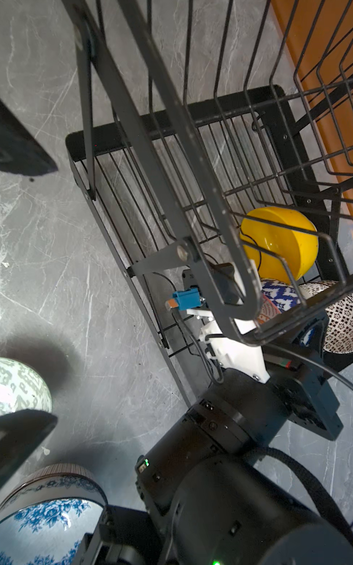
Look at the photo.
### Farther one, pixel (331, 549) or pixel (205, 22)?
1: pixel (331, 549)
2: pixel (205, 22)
2

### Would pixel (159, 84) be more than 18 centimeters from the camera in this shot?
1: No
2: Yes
1

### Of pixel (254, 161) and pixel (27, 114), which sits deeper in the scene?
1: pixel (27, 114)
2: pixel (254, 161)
2

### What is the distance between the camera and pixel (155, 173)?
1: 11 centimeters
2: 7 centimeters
1

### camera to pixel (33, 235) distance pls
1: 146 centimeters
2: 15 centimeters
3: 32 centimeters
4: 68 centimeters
3

